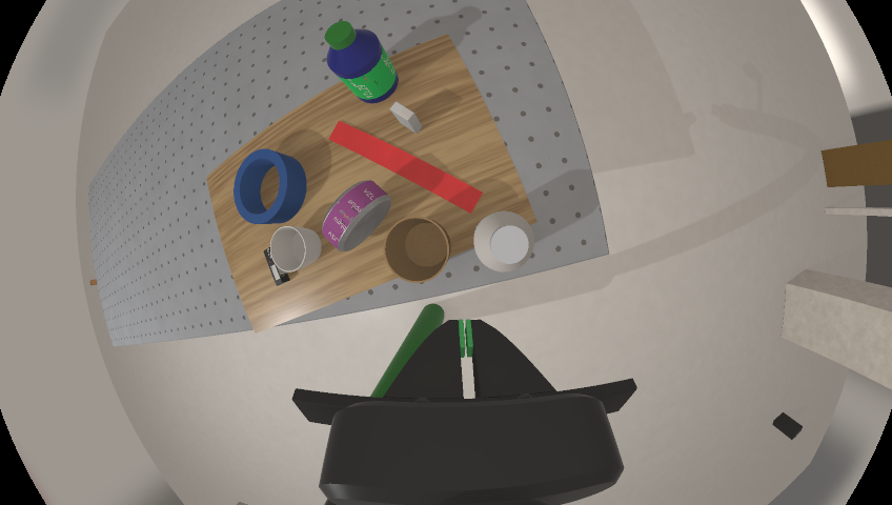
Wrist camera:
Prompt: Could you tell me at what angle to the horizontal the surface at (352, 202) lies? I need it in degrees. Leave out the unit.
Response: 24

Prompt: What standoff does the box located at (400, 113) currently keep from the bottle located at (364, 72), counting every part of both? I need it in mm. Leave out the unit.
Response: 39

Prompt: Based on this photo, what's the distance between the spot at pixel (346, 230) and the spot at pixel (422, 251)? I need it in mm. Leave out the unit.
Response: 103

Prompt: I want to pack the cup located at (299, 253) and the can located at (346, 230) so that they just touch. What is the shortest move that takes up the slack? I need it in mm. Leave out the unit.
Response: 31

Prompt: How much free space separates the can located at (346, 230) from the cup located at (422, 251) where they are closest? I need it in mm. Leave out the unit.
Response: 29

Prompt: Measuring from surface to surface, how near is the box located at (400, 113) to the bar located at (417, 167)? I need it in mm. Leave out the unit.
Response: 27

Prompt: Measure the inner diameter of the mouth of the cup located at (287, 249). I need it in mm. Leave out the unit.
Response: 56

